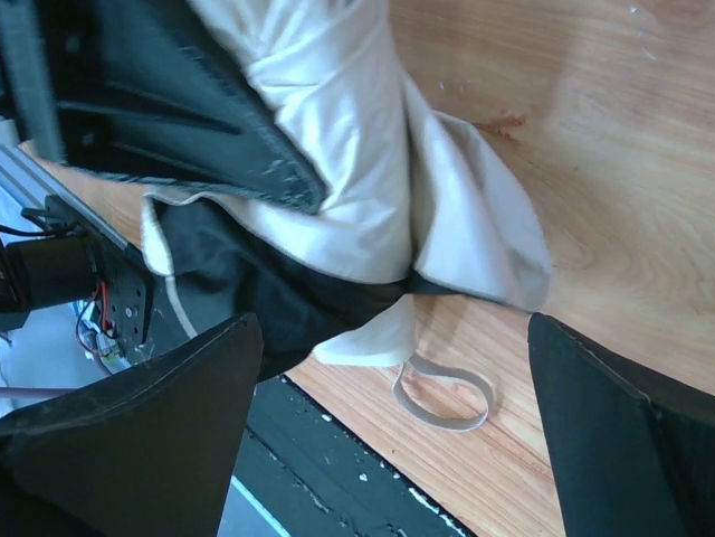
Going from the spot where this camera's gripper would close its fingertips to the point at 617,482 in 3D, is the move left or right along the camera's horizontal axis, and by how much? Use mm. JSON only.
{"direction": "right", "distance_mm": 42}

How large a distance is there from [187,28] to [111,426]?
0.10 meters

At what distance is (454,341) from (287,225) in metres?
0.12

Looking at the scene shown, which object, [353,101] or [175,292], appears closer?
[353,101]

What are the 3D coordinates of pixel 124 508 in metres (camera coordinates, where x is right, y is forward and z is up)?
(-0.037, 0.078, -0.038)

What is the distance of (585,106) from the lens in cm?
18.3

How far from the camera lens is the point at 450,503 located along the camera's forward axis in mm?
265

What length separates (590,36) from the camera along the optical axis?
0.580 ft

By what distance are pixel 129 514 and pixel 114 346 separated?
1.493ft

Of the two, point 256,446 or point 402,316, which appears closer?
point 402,316

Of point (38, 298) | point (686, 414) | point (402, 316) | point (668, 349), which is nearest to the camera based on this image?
point (686, 414)

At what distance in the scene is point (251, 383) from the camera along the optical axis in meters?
0.14

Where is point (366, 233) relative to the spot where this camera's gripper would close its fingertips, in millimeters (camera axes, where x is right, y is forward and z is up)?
(-2, 16, 29)

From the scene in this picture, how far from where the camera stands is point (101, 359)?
515 millimetres

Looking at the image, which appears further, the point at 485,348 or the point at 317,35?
the point at 485,348

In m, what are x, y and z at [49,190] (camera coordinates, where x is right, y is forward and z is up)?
(-0.329, 0.536, 0.083)

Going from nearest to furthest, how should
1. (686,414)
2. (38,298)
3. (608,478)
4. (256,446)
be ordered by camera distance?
(686,414)
(608,478)
(256,446)
(38,298)

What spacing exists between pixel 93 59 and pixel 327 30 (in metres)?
0.07

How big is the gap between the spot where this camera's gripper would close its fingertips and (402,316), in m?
0.07

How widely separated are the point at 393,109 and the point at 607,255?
0.11 metres

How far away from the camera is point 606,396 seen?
3.49 inches

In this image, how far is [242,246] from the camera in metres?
0.17

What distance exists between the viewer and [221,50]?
136 millimetres

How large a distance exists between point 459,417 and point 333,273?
12.7cm

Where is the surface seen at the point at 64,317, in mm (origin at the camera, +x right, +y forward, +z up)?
(-340, 582, -56)

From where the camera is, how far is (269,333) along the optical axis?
17.5 cm

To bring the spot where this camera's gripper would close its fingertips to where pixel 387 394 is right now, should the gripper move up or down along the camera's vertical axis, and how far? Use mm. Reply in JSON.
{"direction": "down", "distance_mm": 57}
